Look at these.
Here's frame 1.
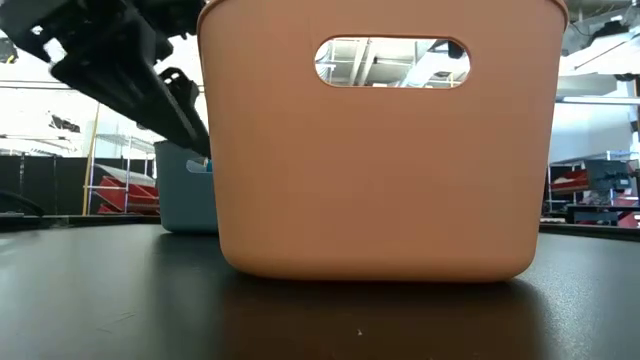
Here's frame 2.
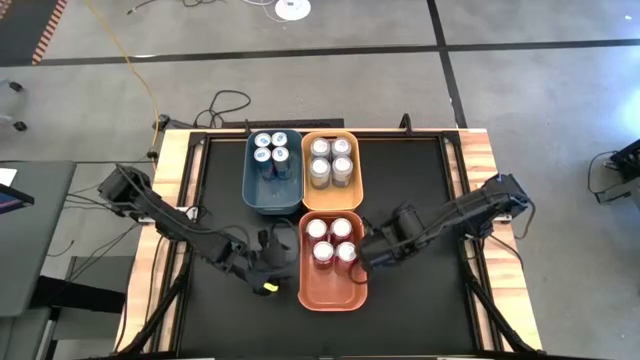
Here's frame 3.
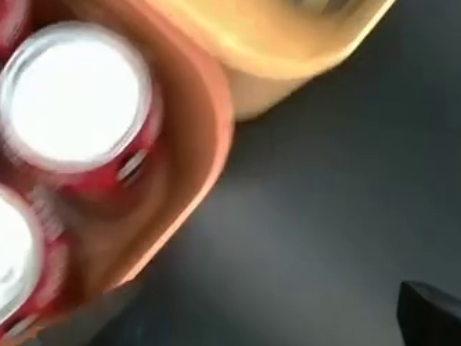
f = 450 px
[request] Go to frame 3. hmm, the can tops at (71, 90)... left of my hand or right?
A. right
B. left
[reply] B
